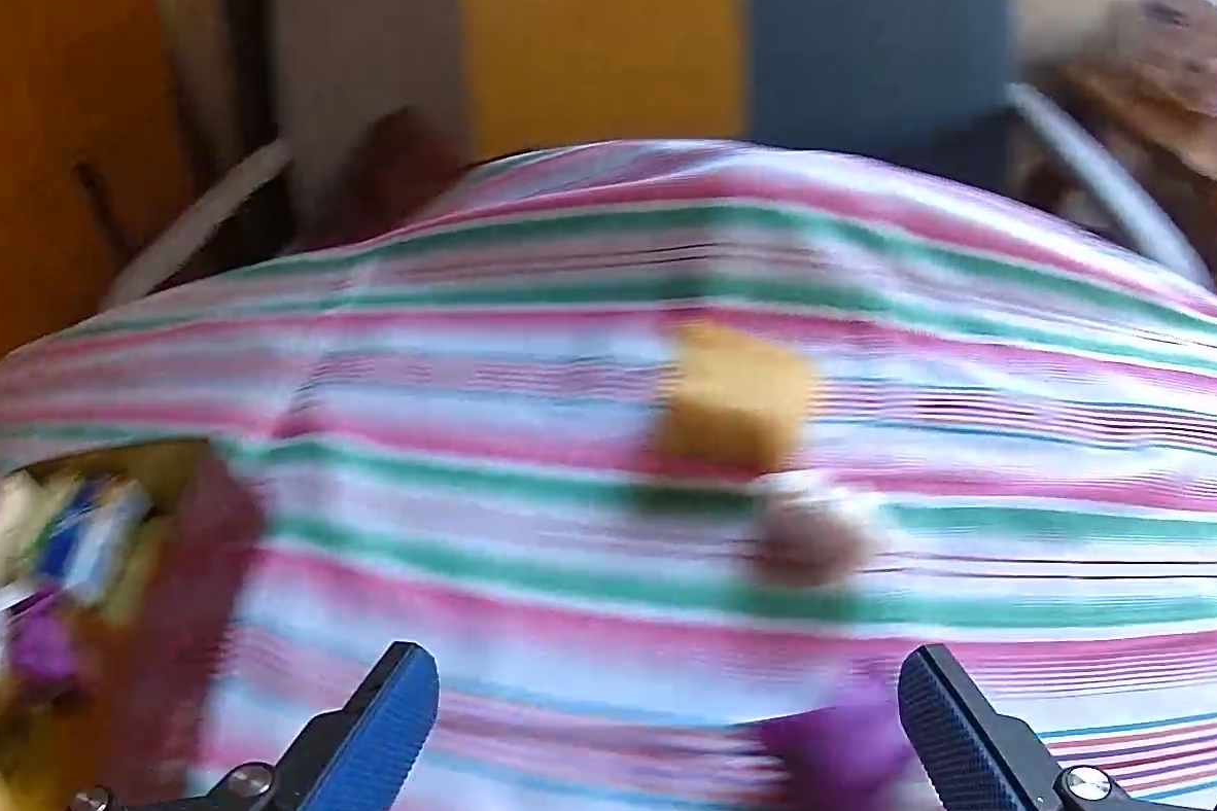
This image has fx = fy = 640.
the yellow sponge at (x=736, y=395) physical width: 6.1 cm
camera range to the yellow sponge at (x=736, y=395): 26.5 cm
